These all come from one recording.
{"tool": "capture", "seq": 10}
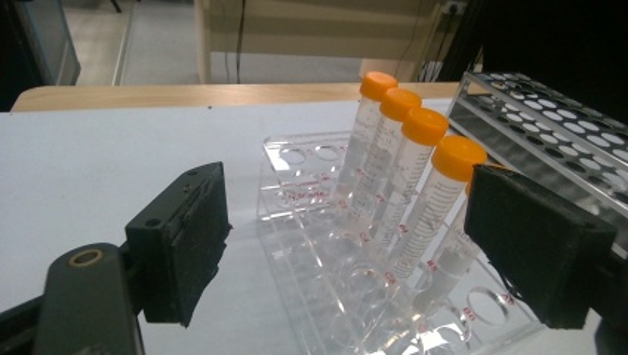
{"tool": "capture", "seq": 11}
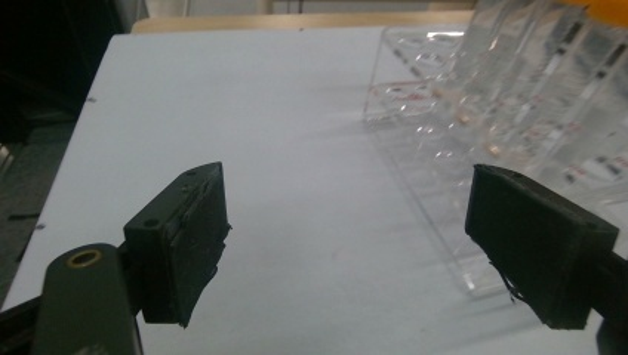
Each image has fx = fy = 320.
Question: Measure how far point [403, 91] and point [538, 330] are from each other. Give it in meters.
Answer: 0.210

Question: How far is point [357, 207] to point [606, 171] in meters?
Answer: 0.116

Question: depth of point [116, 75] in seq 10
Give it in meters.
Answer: 1.841

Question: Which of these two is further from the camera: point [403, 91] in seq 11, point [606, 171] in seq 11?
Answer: point [403, 91] in seq 11

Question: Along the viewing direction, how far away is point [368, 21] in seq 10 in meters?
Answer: 1.561

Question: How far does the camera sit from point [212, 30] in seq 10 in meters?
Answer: 1.389

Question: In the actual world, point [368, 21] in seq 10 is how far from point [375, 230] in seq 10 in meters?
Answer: 1.620

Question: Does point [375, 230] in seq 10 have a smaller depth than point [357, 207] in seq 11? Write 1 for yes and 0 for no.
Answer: 1

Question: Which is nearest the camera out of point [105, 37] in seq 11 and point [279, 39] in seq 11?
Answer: point [279, 39] in seq 11

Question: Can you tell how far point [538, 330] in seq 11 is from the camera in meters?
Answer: 0.152

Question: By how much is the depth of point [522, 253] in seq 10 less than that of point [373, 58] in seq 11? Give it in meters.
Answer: 0.263

